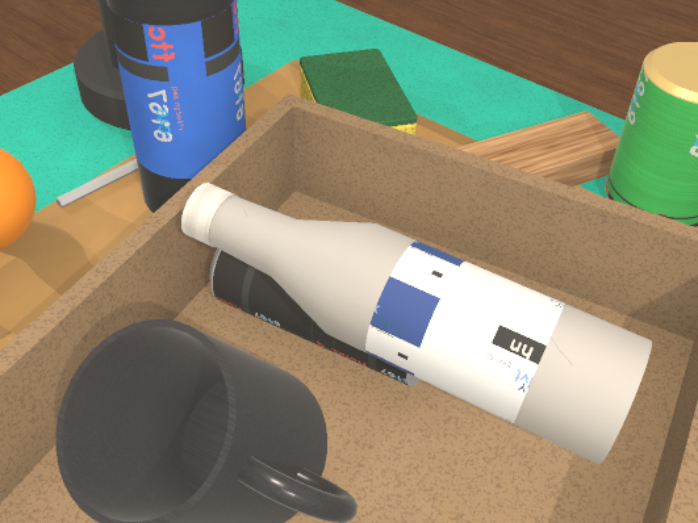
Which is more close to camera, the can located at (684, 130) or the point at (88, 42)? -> The can located at (684, 130)
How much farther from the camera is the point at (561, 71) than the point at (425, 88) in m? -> About 1.731 m
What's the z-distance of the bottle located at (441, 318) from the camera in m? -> About 0.358 m
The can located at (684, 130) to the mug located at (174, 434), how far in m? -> About 0.351 m
